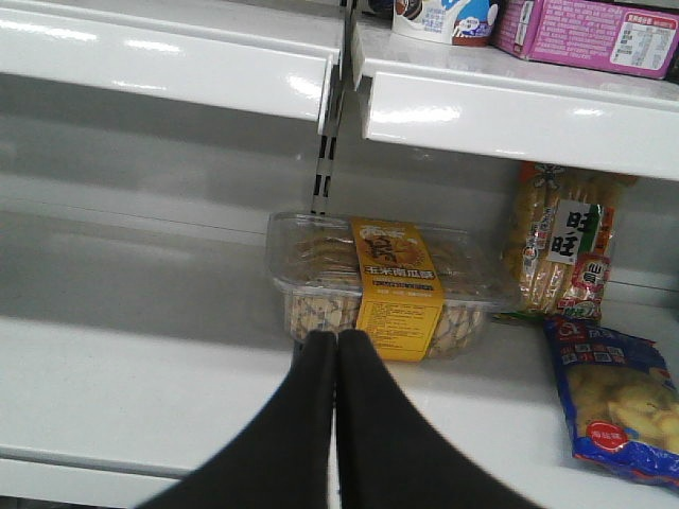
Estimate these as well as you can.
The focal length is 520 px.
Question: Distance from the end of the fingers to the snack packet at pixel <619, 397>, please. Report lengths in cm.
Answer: roughly 42.9 cm

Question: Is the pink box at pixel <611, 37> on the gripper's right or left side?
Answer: right

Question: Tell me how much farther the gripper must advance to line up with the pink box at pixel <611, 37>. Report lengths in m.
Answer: roughly 0.217 m

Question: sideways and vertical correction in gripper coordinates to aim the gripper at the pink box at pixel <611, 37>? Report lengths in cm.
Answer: 15.6 cm to the right and 6.9 cm up

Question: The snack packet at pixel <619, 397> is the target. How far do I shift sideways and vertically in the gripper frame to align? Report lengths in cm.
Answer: 24.5 cm to the right and 22.3 cm down

